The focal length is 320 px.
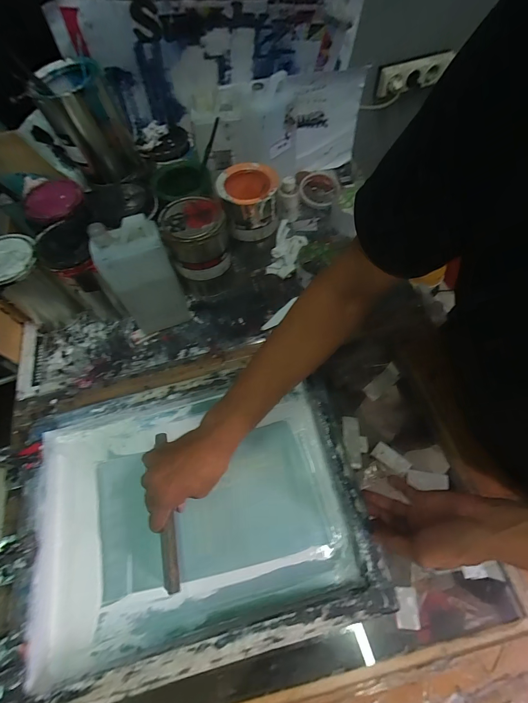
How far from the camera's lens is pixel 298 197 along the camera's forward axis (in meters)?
0.656

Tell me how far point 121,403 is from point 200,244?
0.920 feet

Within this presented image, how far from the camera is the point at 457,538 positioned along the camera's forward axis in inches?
12.33

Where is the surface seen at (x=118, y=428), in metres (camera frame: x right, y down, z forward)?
(-0.237, 0.126, 0.518)

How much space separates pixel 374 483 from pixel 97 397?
472mm

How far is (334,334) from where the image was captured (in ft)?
1.191

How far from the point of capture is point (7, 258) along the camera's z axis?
1.626 ft

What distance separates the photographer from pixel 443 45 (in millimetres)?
820

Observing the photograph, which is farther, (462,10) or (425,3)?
(462,10)

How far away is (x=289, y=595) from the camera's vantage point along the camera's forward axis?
0.407m

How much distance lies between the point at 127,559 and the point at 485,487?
0.508 meters

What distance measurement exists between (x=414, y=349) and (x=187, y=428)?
0.415 metres

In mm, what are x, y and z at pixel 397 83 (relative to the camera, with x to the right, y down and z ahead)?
(330, -666, 790)

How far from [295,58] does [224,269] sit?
39.3 cm

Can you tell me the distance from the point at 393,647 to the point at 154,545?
0.327 m

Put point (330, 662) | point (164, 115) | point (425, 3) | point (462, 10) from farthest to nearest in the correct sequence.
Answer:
point (462, 10)
point (425, 3)
point (164, 115)
point (330, 662)

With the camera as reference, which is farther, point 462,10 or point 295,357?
point 462,10

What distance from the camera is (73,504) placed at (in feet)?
1.509

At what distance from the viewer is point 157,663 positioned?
1.175 ft

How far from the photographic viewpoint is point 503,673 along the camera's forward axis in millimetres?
369

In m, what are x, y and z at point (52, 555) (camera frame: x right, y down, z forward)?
(-0.280, 0.270, 0.422)

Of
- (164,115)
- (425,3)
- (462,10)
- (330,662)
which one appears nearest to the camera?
(330,662)

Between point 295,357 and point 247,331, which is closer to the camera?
point 295,357
